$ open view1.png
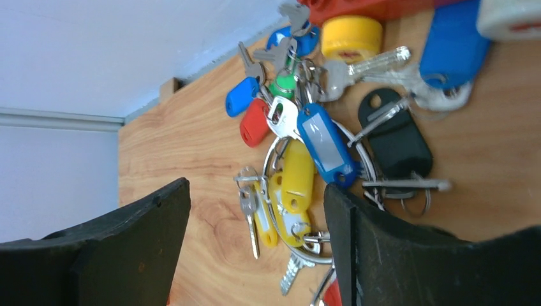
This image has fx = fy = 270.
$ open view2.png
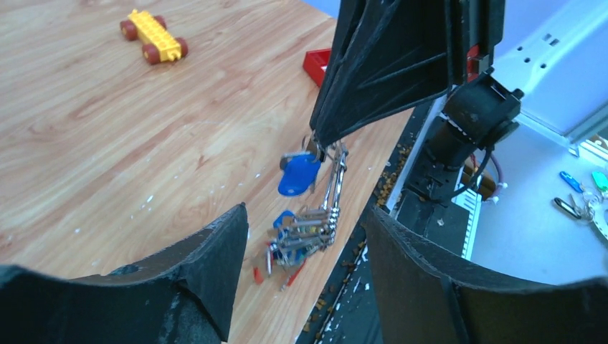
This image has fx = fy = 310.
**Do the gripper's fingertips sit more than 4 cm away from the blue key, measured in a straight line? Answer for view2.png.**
yes

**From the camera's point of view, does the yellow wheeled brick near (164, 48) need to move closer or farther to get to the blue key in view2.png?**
closer

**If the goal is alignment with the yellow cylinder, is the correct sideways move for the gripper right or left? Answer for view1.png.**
right

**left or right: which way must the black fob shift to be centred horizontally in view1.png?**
left

